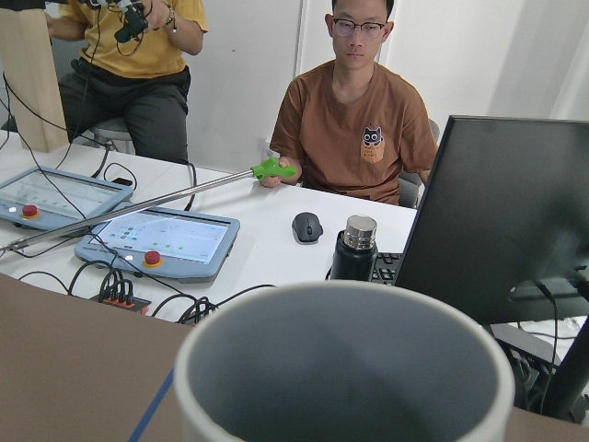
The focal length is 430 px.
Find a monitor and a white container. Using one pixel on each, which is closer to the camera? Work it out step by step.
Monitor: pixel (502, 223), depth: about 52.3 cm
White container: pixel (340, 361), depth: about 15.9 cm
Compare the depths: 15.9 < 52.3
Answer: white container
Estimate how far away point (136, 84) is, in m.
1.573
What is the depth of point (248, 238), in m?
1.001
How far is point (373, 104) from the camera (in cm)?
137.0
